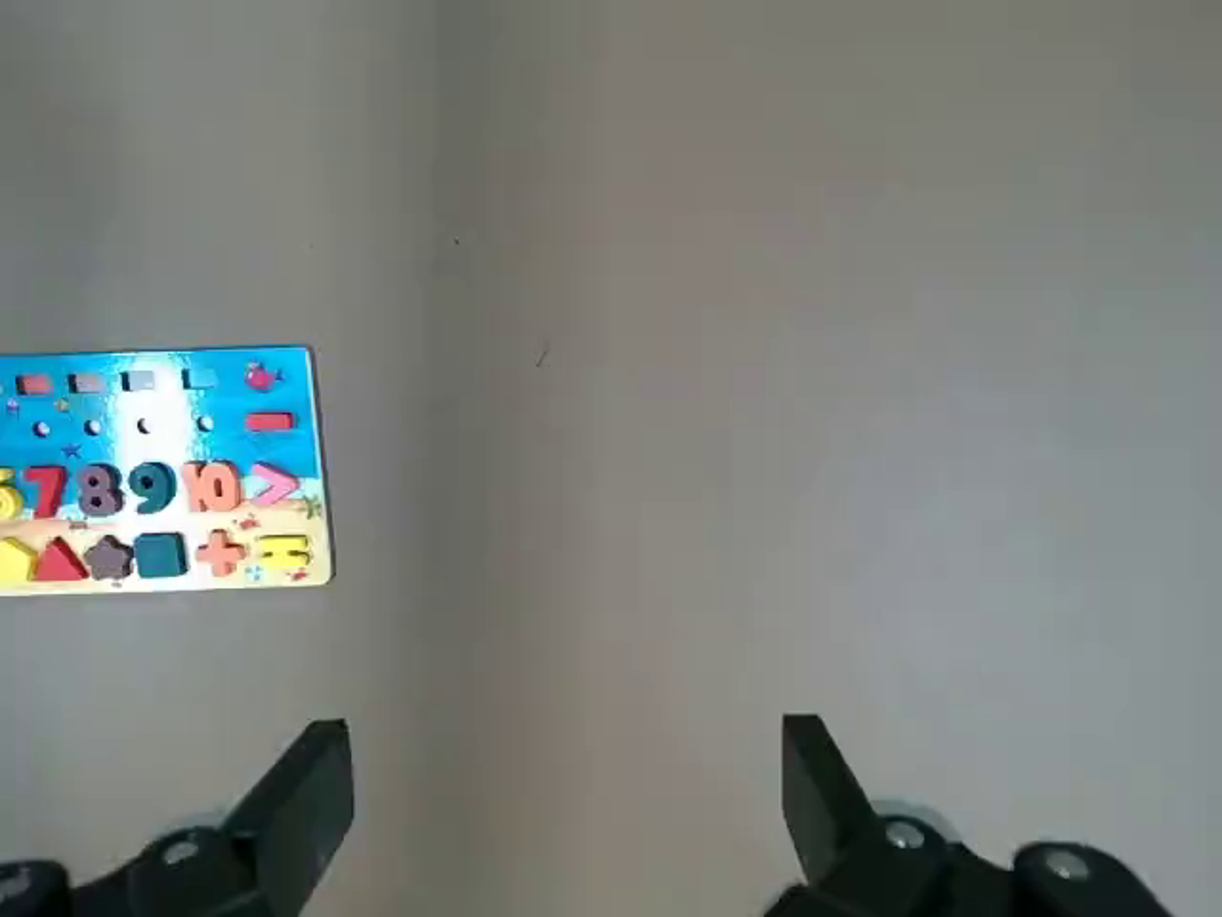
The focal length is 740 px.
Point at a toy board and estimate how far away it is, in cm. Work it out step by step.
Location: (163, 469)
Edges: (158, 352), (166, 589)
Size in pixels = √((166 − 158)² + (589 − 352)²) = 237 px
True size ≈ 17.8 cm
Distance from the camera = focal length × true size / size in pixels = 740 × 17.8 / 237 = 55.6 cm
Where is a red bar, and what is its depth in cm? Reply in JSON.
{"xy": [264, 421], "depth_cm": 53.8}
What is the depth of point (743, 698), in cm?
57.2
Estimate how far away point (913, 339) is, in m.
0.53
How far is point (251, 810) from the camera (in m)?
0.11
